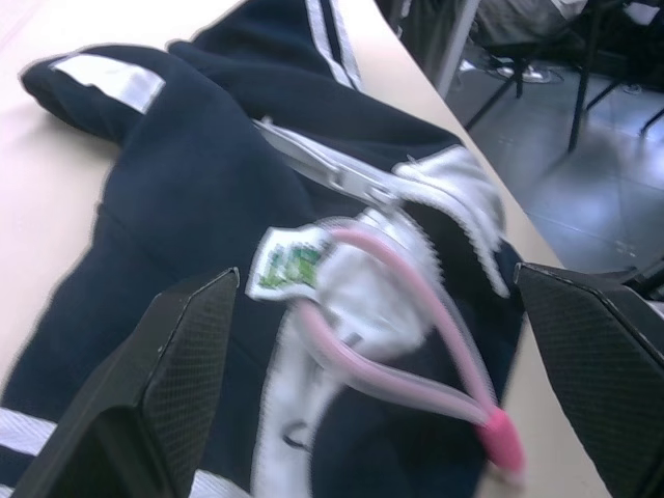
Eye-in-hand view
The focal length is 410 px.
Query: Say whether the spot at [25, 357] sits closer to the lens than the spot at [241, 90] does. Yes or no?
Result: Yes.
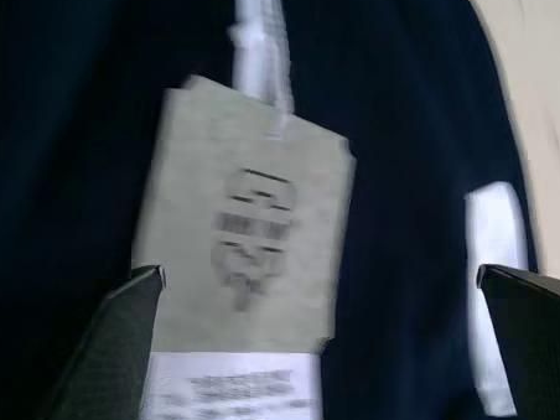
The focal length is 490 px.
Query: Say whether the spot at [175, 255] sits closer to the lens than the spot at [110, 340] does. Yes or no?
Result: No.
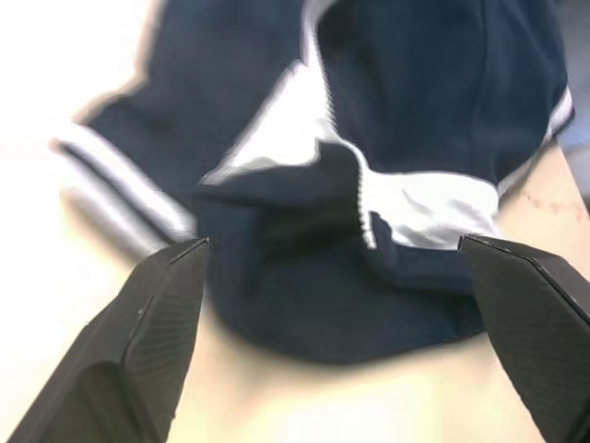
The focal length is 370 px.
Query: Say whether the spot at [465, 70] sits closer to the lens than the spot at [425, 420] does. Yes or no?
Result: No.
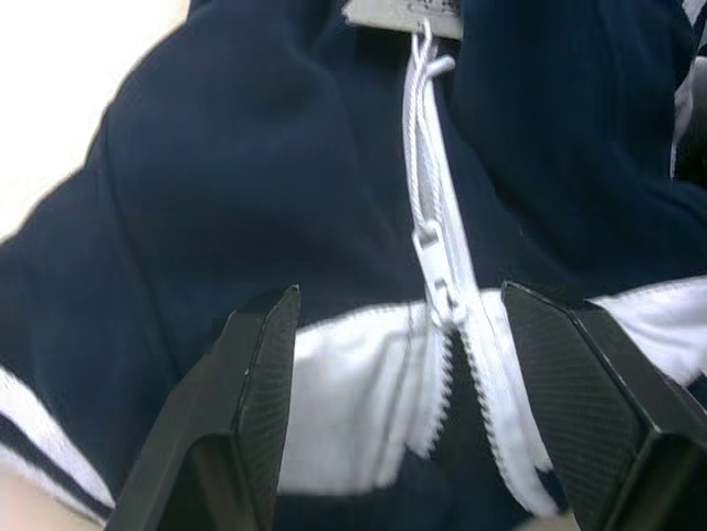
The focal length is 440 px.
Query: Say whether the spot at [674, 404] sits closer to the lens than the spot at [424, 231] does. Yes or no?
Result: Yes.
